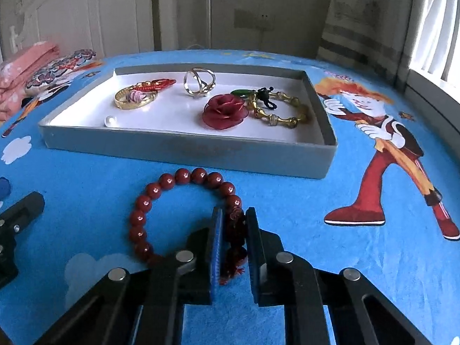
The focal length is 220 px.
Is the red fabric flower less than 0.02 m wide from edge to edge?
no
In terms of the image's left and right, which way does the red fabric flower go to reach the small pearl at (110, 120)?
left
To put the shallow grey tray at (237, 153) where the small pearl is, should it go right or left in the photo?
left
